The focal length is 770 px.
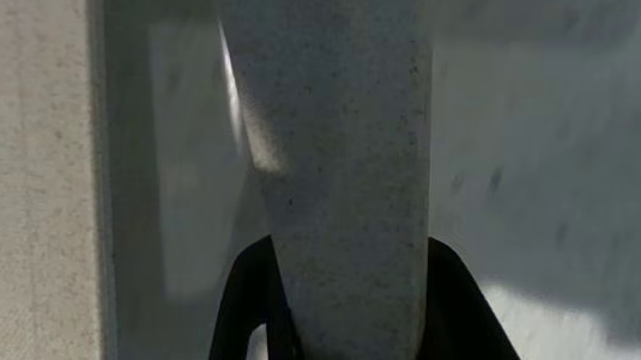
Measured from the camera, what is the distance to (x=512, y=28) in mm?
157

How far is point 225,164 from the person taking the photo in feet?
0.518

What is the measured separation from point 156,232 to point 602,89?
0.094 m

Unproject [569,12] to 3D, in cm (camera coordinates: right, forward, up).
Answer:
(4.7, 15.5, 3.1)

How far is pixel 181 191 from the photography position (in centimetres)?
15.9

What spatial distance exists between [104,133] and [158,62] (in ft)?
0.060

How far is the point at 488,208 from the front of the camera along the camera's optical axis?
0.549 ft

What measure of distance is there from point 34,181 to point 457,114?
0.292 ft

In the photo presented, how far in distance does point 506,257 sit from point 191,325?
7.0cm

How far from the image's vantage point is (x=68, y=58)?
0.152 meters

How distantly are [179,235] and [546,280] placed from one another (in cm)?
8.0

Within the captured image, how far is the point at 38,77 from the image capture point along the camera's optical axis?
0.153 meters

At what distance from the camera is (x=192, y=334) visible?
0.543ft

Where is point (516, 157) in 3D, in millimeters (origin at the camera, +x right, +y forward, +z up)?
(40, 164, 4)

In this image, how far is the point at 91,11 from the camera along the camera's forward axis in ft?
0.494

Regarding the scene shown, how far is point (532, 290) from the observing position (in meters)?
0.170

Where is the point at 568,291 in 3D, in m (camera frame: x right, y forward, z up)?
(0.054, 0.171, -0.025)
